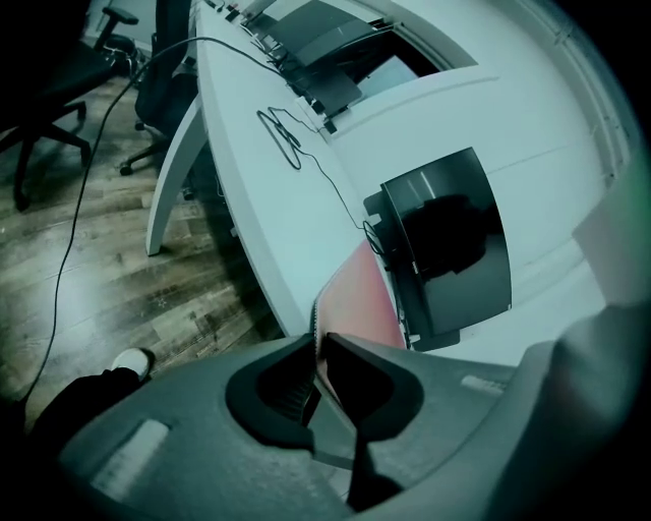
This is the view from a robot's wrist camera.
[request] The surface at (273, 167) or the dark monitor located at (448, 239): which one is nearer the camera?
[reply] The surface at (273, 167).
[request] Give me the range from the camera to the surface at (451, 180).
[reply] ~38.7cm.
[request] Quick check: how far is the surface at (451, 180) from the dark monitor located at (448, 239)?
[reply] ~19.8cm.
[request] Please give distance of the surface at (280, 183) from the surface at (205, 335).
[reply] ~82.5cm.
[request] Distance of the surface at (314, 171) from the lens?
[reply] ~25.4cm.
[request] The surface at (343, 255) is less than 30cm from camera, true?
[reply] Yes.
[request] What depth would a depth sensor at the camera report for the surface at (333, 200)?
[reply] ~28.3cm.
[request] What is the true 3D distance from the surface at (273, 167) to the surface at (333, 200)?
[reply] ~16.2cm.
